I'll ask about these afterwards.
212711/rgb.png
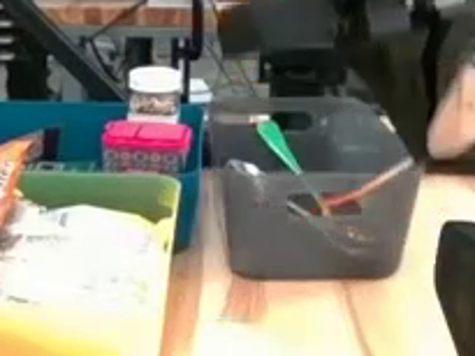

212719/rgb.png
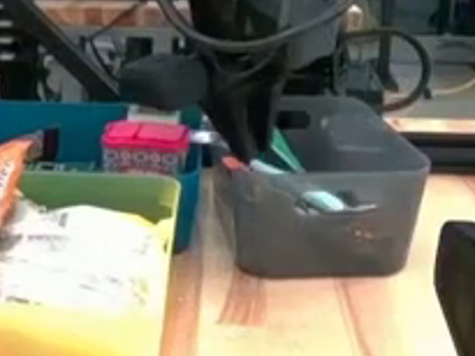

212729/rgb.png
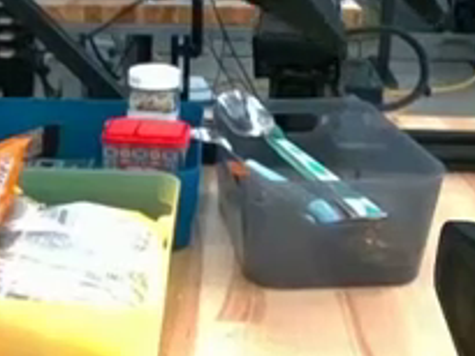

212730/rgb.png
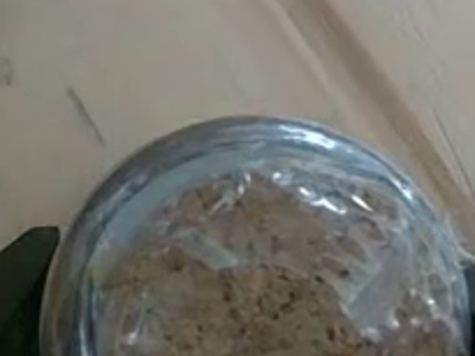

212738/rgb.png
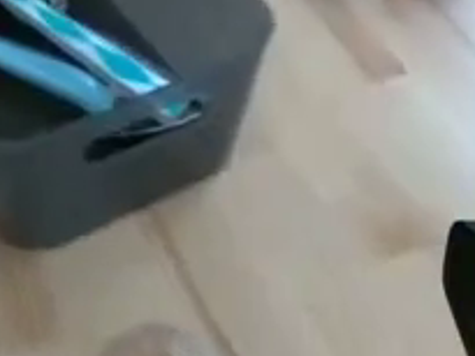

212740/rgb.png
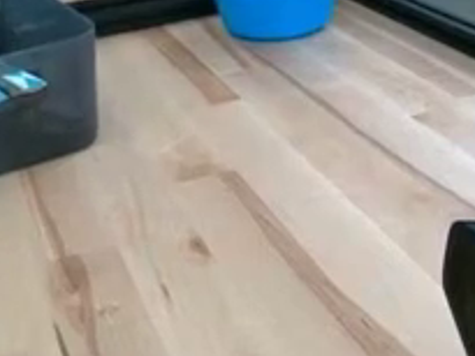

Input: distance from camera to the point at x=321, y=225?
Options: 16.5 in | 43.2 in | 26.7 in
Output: 16.5 in
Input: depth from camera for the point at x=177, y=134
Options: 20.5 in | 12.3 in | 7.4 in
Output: 20.5 in
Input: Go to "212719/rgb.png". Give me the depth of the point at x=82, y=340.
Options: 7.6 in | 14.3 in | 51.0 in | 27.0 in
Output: 14.3 in
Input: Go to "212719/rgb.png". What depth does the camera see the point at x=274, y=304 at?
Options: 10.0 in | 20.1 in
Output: 20.1 in
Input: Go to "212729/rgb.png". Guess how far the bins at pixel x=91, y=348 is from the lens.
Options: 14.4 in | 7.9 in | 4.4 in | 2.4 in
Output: 14.4 in
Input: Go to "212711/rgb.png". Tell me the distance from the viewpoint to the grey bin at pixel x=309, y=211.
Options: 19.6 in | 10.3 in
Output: 19.6 in
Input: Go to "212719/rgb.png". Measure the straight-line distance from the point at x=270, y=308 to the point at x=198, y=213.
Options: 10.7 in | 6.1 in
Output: 6.1 in
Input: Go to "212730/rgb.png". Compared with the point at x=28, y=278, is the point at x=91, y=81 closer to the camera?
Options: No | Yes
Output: No
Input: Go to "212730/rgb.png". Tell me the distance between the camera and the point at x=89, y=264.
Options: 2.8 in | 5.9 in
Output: 2.8 in
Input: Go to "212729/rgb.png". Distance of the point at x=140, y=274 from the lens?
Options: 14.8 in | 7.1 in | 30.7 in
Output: 14.8 in
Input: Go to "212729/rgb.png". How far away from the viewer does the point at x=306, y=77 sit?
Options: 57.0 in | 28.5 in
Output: 28.5 in
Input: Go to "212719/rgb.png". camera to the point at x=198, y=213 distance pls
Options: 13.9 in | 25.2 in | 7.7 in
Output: 25.2 in
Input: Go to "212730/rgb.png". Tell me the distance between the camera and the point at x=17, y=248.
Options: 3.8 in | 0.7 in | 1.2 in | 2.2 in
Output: 3.8 in
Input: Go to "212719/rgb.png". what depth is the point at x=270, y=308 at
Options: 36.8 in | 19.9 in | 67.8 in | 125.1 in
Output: 19.9 in
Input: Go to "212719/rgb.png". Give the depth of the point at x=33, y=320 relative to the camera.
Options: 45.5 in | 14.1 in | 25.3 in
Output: 14.1 in
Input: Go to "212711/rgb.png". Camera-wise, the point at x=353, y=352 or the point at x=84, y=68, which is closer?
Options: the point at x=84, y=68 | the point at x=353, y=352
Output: the point at x=353, y=352
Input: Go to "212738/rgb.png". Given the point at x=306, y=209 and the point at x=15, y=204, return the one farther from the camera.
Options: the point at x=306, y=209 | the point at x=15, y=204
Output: the point at x=306, y=209
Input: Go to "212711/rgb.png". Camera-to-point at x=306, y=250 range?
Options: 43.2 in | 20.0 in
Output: 20.0 in
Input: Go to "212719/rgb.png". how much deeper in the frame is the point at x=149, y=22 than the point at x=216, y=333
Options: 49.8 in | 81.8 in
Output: 49.8 in
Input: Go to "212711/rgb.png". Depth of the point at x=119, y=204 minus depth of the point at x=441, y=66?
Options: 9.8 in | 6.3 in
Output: 6.3 in
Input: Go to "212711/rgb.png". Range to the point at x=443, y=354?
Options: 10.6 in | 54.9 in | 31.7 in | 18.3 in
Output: 18.3 in
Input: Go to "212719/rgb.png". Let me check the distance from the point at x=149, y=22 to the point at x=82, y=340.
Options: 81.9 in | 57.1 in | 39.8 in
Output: 57.1 in
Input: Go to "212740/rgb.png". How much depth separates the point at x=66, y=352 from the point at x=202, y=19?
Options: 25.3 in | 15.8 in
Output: 15.8 in
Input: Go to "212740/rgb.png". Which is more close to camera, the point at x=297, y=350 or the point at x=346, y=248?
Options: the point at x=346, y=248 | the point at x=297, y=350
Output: the point at x=297, y=350
